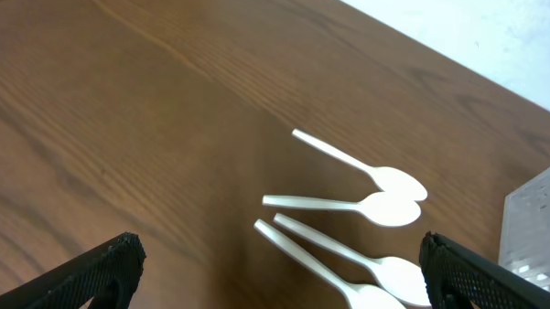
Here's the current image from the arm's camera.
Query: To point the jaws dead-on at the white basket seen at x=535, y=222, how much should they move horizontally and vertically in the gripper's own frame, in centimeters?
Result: 26 cm to the right and 13 cm down.
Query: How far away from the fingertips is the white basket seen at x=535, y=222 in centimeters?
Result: 33 cm.
